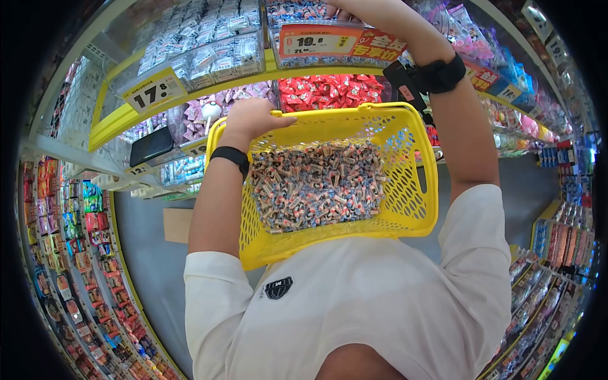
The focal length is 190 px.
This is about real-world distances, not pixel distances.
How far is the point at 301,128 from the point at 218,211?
260 millimetres

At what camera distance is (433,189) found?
386 mm

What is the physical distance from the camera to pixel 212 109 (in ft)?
1.167

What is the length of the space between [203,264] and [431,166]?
476 millimetres

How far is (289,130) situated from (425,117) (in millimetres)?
283

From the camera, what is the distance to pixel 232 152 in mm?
291

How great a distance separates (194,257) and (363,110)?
1.310 ft

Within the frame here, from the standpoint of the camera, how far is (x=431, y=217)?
1.293 feet

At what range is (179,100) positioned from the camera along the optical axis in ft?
0.651

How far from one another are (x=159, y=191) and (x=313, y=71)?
929 mm

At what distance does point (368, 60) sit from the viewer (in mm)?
242

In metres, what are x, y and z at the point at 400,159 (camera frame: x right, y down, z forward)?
(0.244, -0.104, 0.485)

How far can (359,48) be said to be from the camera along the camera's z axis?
205 mm

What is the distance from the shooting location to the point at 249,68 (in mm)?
225

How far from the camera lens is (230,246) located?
9.94 inches

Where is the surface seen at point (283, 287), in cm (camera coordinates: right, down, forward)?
(-3.4, 11.0, 21.7)

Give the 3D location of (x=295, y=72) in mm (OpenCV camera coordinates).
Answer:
(-25, -194, 257)

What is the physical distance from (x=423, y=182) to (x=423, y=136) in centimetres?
11.2
